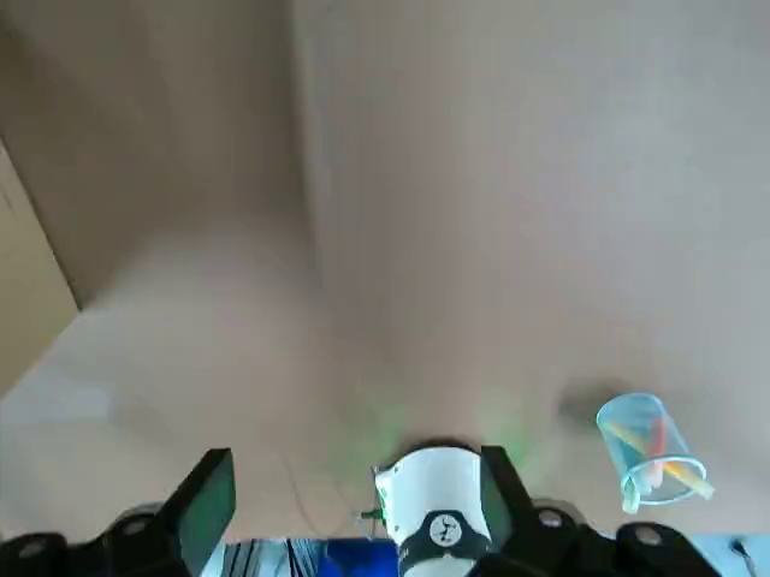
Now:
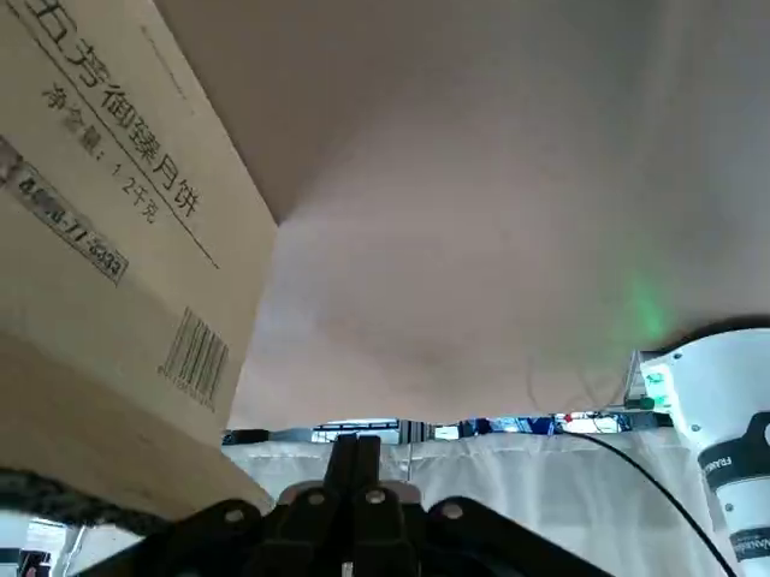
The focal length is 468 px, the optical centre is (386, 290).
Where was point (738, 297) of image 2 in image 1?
[431, 422]
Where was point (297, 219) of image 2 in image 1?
[96, 308]
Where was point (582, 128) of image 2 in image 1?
[285, 275]
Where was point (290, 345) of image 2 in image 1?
[83, 429]
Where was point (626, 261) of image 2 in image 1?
[341, 379]
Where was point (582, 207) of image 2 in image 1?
[299, 331]
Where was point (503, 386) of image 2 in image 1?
[278, 497]
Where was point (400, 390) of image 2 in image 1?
hidden
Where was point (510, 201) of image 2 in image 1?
[249, 319]
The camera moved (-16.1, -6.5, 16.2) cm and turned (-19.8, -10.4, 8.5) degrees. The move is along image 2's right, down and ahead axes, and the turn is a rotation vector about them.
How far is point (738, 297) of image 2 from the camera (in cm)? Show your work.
In image 1: (431, 422)
Lens distortion: small
Without the rotation = (431, 422) rotated by (19.8, 10.4, -8.5) degrees = (524, 244)
Disparity in x = 524 − 738 = -214 px
Pixels from centre = 524 − 386 = 138 px
Depth = (focal length × move right − pixels from centre × move ahead) / disparity = (468 × (-16.1) − 138 × 16.2) / (-214) = (-7534.8 − 2235.6) / (-214) = -9770.4 / (-214) = 45.7 cm
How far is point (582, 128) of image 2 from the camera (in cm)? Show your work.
In image 1: (285, 275)
Lens distortion: small
Without the rotation = (285, 275) rotated by (19.8, 10.4, -8.5) degrees = (354, 117)
Disparity in x = 354 − 582 = -228 px
Pixels from centre = 354 − 386 = -32 px
Depth = (focal length × move right − pixels from centre × move ahead) / disparity = (468 × (-16.1) − (-32) × 16.2) / (-228) = (-7534.8 − (-518.4)) / (-228) = -7016.4 / (-228) = 30.8 cm
